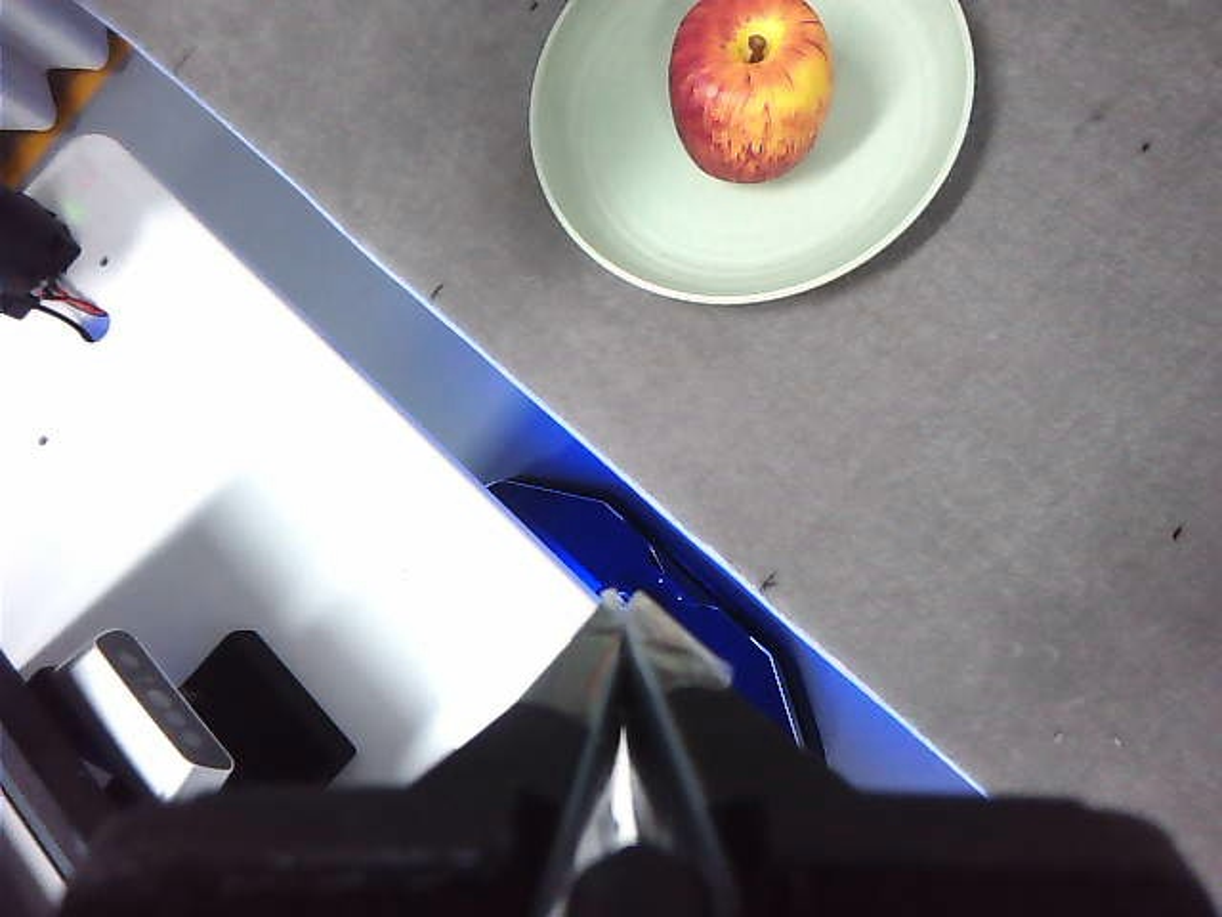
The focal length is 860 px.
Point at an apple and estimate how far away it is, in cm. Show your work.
Pixel: (749, 86)
Edges: (671, 91), (831, 91)
Span in pixels = 831 − 671 = 160 px
Actual span ≈ 6.7 cm
Distance = focal length × actual span ÷ span in pixels = 860 × 6.7 ÷ 160 = 36.0 cm
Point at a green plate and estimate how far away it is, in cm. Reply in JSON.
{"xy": [629, 190], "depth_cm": 42.7}
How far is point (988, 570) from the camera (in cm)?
36.2
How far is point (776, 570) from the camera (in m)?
0.381
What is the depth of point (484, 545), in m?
0.411
